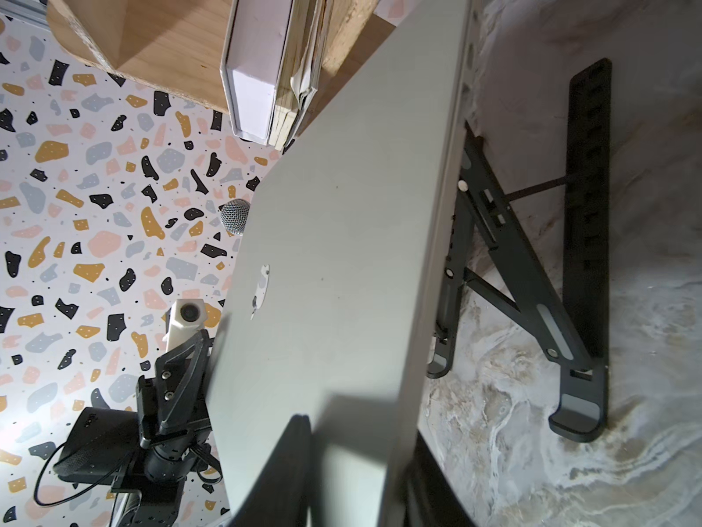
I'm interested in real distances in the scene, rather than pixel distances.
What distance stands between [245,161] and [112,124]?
0.29m

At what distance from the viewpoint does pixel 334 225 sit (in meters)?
0.12

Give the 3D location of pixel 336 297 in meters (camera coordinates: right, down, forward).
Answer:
(-0.005, 0.011, 0.104)

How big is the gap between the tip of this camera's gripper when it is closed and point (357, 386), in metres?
0.02

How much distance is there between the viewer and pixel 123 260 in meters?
0.69

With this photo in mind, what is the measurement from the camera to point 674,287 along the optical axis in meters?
0.18

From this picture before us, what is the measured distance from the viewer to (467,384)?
0.32 meters

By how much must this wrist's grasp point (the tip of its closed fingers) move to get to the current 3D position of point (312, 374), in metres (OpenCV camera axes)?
(-0.015, -0.014, 0.009)

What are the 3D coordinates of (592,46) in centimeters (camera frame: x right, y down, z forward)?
(21.0, -17.5, 25.3)

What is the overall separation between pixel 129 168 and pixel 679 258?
2.999ft

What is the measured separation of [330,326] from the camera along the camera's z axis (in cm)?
10.2

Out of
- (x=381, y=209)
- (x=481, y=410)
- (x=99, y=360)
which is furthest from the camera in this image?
(x=99, y=360)

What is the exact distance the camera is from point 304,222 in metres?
0.15

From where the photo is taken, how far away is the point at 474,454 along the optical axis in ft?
0.98

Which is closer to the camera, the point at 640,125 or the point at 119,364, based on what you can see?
the point at 640,125

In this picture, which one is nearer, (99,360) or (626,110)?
(626,110)

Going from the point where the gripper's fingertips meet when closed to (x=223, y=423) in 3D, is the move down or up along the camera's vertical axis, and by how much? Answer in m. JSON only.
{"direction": "down", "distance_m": 0.046}

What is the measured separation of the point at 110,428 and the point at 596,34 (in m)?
0.58

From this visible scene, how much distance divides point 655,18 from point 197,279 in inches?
32.60

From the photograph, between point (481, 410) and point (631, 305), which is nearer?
point (631, 305)

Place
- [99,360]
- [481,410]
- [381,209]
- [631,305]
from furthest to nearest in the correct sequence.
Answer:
[99,360], [481,410], [631,305], [381,209]

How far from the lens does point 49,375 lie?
0.63 m

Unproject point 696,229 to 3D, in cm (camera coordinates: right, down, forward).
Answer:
(21.2, -1.9, 17.9)

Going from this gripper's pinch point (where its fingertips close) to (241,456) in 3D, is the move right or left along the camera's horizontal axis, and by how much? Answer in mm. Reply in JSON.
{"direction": "left", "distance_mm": 55}

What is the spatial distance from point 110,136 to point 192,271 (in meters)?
0.34

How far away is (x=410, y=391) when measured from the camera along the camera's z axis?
0.223 feet
